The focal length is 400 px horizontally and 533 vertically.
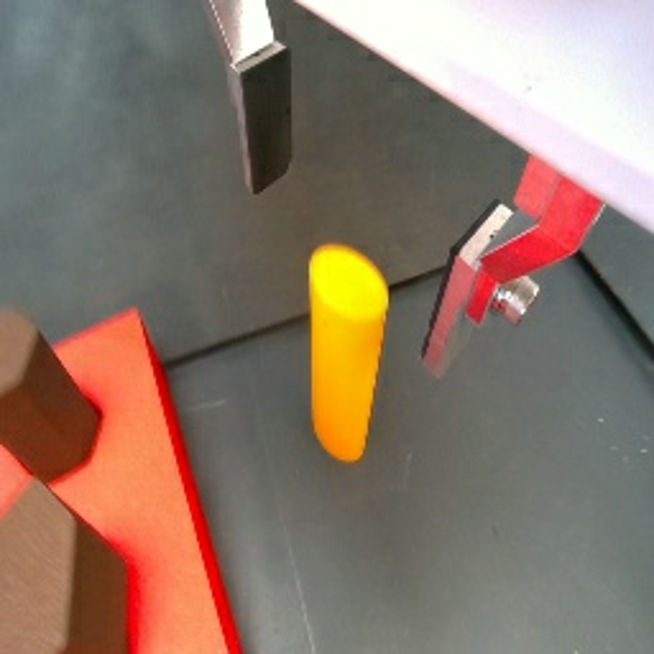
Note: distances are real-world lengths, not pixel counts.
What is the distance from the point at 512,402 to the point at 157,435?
0.666ft

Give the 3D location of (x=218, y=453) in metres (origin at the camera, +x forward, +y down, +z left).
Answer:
(0.230, 0.053, 0.058)

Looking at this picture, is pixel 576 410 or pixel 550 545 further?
pixel 576 410

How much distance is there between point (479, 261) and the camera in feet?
0.328

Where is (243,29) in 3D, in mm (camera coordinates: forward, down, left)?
(118, -67, 22)

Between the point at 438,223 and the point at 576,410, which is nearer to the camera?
the point at 576,410

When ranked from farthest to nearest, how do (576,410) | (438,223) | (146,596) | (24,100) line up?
(438,223) > (576,410) > (24,100) > (146,596)

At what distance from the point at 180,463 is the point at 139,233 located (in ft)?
0.361

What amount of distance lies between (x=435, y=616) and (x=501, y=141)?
235 mm

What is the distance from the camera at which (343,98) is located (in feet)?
0.823

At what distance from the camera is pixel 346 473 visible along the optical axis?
225 mm

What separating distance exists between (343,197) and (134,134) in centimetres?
12.7

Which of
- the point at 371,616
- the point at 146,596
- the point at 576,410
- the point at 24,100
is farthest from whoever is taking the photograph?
the point at 576,410

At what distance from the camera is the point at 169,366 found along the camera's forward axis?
253mm

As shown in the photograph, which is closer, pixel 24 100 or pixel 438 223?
pixel 24 100

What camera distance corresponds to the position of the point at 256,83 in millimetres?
123

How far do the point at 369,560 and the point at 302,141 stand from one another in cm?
18.6

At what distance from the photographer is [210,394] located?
0.811 ft

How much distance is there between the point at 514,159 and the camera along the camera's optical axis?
28.7cm

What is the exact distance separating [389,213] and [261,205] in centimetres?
8.5

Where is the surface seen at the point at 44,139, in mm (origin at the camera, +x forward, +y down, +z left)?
(216, -78, 150)

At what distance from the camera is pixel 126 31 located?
219 mm

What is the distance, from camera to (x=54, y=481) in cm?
17.0
